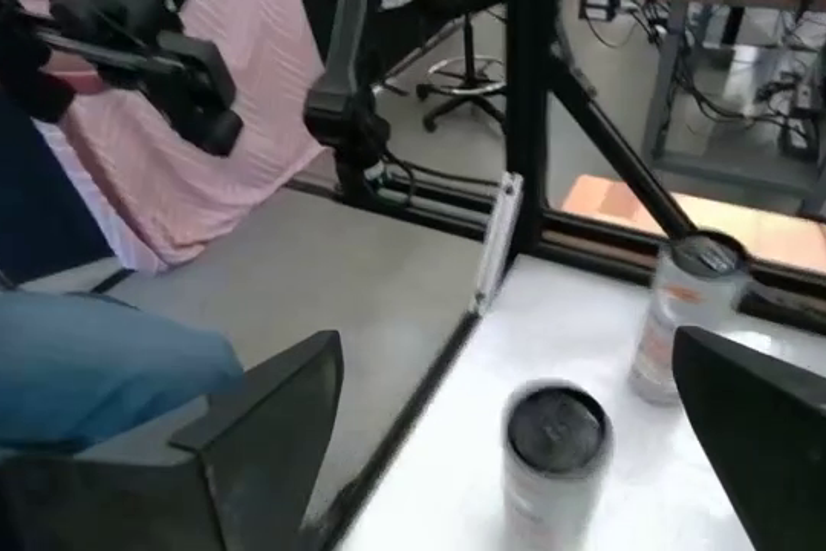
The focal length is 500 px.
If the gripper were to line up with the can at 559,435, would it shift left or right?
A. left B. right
B
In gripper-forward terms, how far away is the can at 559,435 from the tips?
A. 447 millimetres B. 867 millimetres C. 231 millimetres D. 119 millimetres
D
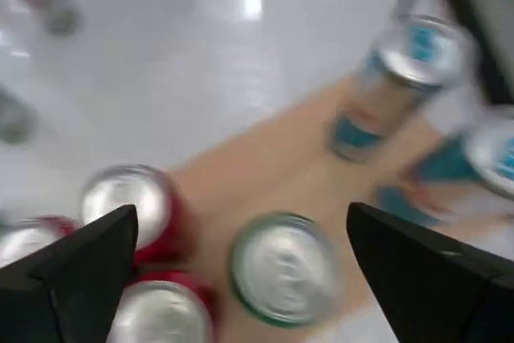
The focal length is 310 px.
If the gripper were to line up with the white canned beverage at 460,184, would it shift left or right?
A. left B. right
B
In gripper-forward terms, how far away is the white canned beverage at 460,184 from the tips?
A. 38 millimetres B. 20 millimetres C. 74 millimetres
C
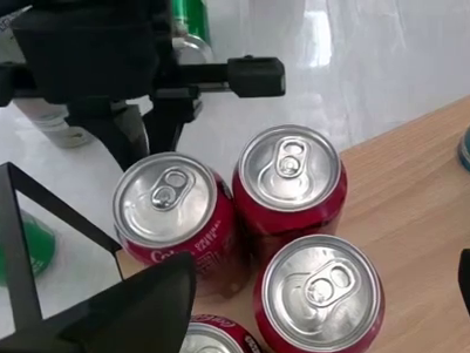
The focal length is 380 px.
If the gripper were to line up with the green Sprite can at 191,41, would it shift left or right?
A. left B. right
A
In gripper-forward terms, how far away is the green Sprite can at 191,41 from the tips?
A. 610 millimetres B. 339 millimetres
B
